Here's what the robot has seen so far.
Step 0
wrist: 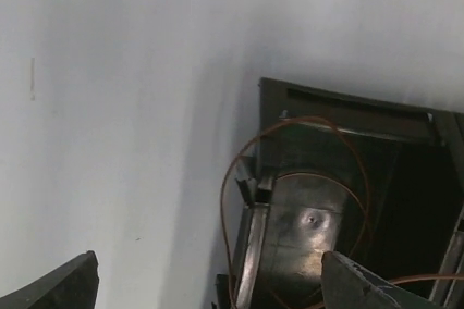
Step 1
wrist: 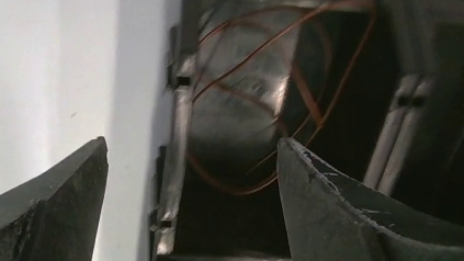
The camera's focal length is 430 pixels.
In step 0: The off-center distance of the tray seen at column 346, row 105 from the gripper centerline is 80 mm to the right.
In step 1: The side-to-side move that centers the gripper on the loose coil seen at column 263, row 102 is 50 mm to the right.
